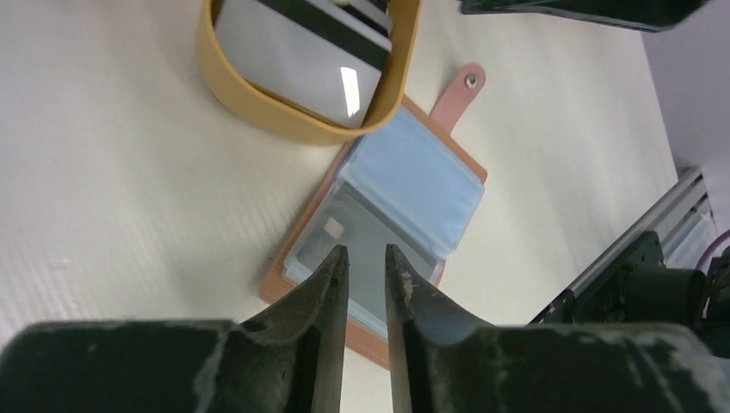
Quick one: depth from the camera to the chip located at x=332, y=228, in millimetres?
214
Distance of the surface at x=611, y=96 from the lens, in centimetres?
41.5
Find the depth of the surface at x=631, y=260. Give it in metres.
0.390
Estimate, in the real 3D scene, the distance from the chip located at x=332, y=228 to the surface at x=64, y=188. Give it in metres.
0.123
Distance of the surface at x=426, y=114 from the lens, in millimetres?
263
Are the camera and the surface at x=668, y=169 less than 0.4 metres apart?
no
